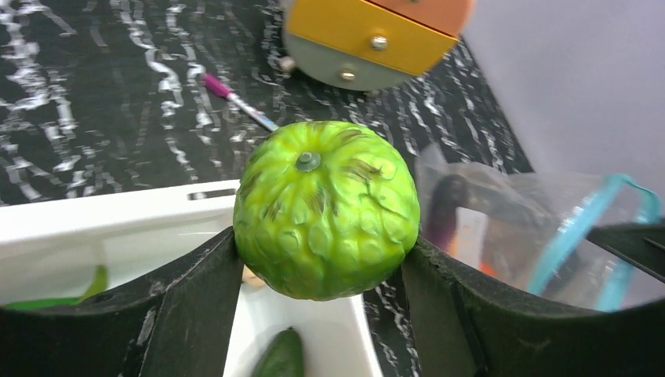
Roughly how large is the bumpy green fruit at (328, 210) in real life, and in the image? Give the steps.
Actual size ≈ 6.4 cm
Opposite edges: (234, 210), (419, 210)
Apparent size = 419 - 234 = 185 px
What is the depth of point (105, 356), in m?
0.056
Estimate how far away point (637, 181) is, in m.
0.656
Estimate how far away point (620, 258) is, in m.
0.287
